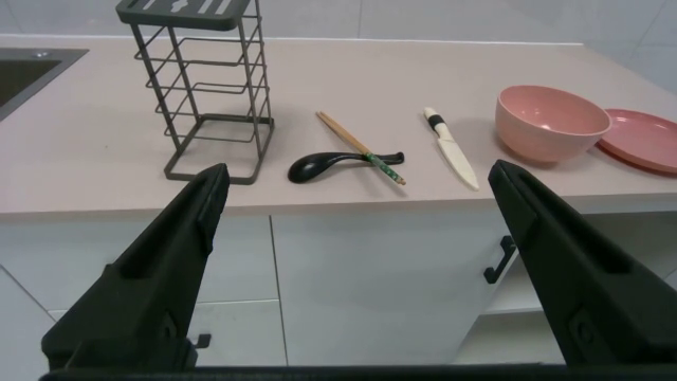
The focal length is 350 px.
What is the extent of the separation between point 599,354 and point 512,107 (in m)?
0.544

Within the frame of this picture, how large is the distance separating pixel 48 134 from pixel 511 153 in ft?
2.263

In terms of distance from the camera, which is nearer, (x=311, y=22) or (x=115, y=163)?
(x=115, y=163)

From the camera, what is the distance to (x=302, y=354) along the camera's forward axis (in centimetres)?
73.7

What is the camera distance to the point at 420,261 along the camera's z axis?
0.543m

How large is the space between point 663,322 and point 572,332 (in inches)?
0.86

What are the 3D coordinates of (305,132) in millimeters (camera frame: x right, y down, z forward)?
(-47, -95, 540)

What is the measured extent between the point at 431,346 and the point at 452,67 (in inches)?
24.68

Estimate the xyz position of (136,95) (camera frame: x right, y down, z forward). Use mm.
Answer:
(-349, -173, 609)

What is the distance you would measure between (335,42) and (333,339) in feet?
2.255

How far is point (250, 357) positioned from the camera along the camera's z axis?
722 millimetres

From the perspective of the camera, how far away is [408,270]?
21.79 inches

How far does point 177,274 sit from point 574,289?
9.8cm

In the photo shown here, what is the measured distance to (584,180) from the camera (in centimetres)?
48.4

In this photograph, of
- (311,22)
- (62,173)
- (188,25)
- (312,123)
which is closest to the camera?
(188,25)

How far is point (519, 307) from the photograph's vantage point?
73.3 cm

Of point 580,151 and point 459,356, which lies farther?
point 459,356

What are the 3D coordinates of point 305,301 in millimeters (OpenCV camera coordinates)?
(-52, 180, 587)

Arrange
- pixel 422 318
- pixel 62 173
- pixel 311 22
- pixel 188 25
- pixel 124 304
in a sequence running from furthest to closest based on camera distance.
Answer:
pixel 311 22 → pixel 422 318 → pixel 62 173 → pixel 188 25 → pixel 124 304

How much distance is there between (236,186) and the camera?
0.441 metres

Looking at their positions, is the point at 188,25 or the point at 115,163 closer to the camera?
the point at 188,25

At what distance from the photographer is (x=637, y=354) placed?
0.066 m

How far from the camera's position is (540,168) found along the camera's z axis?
1.634 feet
